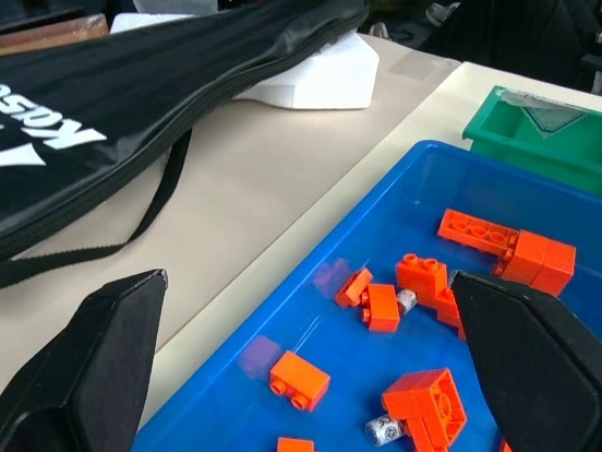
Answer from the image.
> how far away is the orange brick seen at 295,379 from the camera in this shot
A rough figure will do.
9 inches
